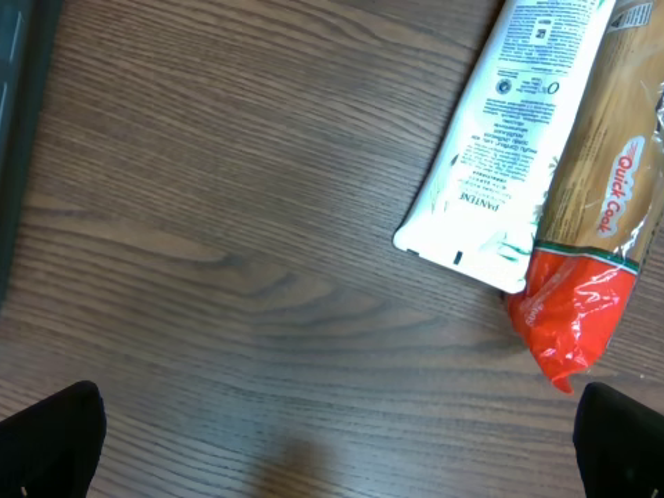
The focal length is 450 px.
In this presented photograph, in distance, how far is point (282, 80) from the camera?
270mm

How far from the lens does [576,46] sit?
0.220m

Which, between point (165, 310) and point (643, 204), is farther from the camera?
point (165, 310)

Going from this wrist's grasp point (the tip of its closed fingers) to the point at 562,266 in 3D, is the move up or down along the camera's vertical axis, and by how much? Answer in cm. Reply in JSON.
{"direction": "up", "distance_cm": 2.5}

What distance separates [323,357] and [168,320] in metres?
0.099

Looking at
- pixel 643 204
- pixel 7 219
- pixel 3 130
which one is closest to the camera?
pixel 643 204

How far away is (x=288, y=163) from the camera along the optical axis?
27.2cm

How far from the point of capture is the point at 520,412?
10.93 inches

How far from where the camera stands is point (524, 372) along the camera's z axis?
0.906ft

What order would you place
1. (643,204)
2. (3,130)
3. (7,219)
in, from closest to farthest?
(643,204), (3,130), (7,219)

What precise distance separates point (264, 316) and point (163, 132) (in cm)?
12.8

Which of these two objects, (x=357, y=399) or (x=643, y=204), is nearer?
(x=643, y=204)

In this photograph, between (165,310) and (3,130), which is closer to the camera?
(3,130)

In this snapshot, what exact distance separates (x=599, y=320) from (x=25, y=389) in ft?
1.096

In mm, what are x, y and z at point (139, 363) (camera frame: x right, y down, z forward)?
(-121, 72, 281)

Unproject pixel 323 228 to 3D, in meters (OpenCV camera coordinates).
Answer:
(-0.005, -0.012, 0.274)

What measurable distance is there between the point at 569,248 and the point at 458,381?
0.347ft

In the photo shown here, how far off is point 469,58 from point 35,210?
0.281 meters

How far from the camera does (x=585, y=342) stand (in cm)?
21.1

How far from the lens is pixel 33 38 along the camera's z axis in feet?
0.807

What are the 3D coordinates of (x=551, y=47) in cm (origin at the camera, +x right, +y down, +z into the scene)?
(11.0, -10.1, 22.4)

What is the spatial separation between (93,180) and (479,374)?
0.266 m

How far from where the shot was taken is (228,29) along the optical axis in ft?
0.882

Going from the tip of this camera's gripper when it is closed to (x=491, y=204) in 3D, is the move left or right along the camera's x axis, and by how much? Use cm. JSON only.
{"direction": "right", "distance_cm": 8.6}

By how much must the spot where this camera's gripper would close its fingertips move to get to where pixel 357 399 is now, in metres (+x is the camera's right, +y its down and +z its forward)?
(0.017, 0.059, 0.184)

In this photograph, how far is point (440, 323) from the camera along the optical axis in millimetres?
276

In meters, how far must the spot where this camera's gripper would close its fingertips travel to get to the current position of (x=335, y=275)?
0.181
